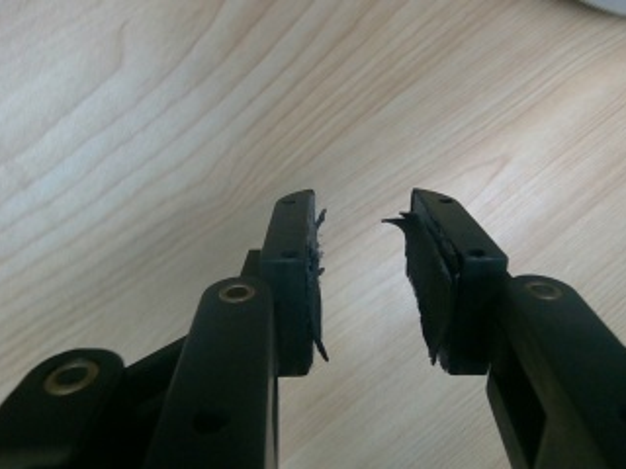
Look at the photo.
Please verify whether the lens is less than 84 mm from pixel 147,34. Yes or no? Answer: No
Does the camera see pixel 357,341 at a greater distance than pixel 431,206? Yes or no? Answer: Yes
which is deeper pixel 294,438 or pixel 137,415 Answer: pixel 294,438
How far away does pixel 14,18 sit from the point where this was shot, in mm? Answer: 163
Say whether pixel 167,32 is located less than 300 mm from the camera that shot this. Yes or no? Answer: Yes
How much distance lies between pixel 137,415 and pixel 294,438, point to point, in mm? Answer: 122
Can you estimate how far pixel 357,341 is from pixel 147,34, in mm? Answer: 147
